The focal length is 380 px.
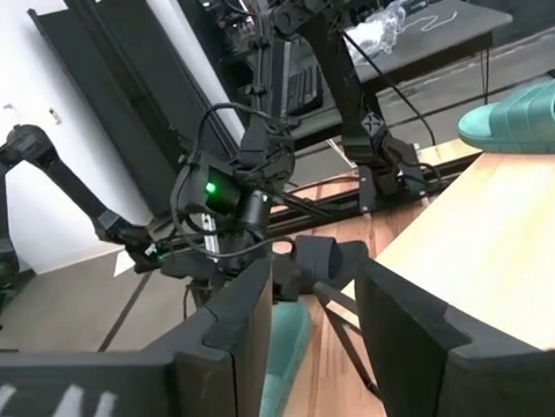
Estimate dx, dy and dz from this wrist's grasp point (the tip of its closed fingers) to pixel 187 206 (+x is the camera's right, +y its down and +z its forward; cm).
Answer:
(-11.1, -2.0, 30.9)

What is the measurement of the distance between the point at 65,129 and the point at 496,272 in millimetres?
3227

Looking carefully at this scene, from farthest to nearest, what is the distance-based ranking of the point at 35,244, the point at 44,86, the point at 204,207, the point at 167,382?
the point at 35,244 → the point at 44,86 → the point at 204,207 → the point at 167,382

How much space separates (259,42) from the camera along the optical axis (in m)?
0.480

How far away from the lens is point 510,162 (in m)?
0.438

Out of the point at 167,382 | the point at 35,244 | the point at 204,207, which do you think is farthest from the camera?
the point at 35,244

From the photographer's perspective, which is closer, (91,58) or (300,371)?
(300,371)

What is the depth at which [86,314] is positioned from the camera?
2.709 m

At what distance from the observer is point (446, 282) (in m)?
0.338

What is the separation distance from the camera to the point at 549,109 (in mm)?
387

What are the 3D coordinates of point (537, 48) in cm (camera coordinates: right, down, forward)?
(209.5, -129.3, 297.3)

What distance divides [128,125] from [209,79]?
3.360 ft

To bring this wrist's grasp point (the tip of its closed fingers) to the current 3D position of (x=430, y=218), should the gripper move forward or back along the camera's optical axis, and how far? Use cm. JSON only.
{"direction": "forward", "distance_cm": 30.9}

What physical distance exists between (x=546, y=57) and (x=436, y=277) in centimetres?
331.9

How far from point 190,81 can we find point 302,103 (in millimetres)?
2560

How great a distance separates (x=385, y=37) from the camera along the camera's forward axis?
3.720 ft

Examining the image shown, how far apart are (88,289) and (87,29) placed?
9.365 ft

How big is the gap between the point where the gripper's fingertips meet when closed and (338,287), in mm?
501

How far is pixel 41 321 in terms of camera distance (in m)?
2.912

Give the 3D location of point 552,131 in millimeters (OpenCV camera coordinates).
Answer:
(294, -82, 395)

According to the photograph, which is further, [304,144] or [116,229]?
[304,144]

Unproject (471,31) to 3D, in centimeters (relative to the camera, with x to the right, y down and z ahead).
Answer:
(48.9, -44.5, 93.4)

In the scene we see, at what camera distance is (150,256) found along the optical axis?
0.926 meters

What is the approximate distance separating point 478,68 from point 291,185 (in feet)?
9.800

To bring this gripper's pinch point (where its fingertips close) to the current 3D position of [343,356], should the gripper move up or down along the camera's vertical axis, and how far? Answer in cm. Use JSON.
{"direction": "down", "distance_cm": 17.9}

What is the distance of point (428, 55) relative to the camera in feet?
3.097

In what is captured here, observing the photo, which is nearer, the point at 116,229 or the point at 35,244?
the point at 116,229
